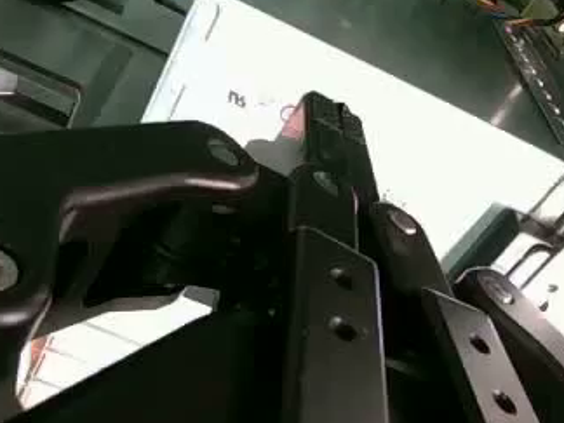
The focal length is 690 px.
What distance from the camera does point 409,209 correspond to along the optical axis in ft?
0.763

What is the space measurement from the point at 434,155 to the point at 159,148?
13.3 centimetres

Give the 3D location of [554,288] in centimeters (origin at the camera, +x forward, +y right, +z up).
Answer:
(23.1, 9.1, -2.5)

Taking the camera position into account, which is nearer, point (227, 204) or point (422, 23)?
point (227, 204)

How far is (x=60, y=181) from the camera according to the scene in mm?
89

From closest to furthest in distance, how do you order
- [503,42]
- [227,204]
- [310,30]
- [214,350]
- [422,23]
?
[214,350] → [227,204] → [310,30] → [422,23] → [503,42]

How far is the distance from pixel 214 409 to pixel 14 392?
0.021 metres

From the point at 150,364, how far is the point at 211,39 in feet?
0.460

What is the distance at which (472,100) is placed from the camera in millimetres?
223

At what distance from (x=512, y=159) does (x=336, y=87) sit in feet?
0.203

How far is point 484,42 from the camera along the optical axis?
0.282 m

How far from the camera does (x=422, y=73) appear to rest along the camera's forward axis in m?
0.219

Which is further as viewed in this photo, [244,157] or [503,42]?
[503,42]

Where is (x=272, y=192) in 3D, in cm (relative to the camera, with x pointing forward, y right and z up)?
(11.8, -0.2, 0.3)

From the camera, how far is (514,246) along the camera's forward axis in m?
0.228

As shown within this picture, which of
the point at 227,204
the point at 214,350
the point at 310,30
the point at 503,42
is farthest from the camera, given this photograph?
the point at 503,42

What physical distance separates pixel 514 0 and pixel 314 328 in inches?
11.26

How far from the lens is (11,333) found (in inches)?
2.72

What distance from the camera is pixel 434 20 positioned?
272mm

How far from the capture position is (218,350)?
84 millimetres

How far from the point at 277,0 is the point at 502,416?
0.513 feet

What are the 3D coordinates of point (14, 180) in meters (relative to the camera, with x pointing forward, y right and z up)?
(0.085, -0.033, 0.004)

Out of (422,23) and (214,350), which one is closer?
(214,350)
